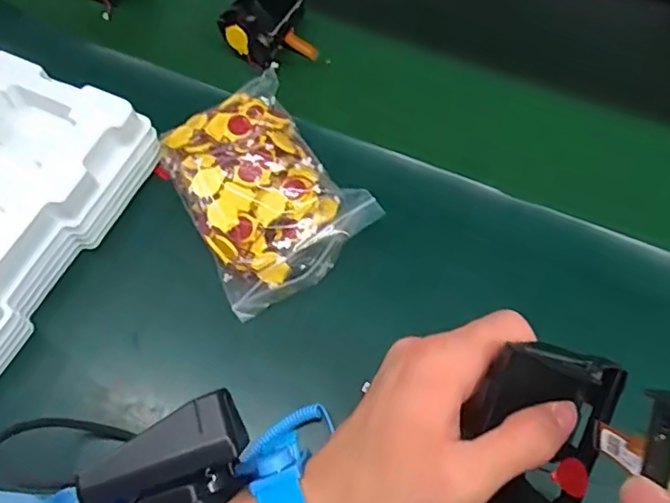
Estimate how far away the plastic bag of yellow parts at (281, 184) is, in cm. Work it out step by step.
Edges: (211, 106), (320, 281)
True span ~ 14.2 cm
Span in the image = sqrt((320 - 211)**2 + (281 - 106)**2) = 206 px
Focal length ~ 560 px
Distance from the camera = focal length * true span / span in the image = 560 * 14.2 / 206 = 38.6 cm
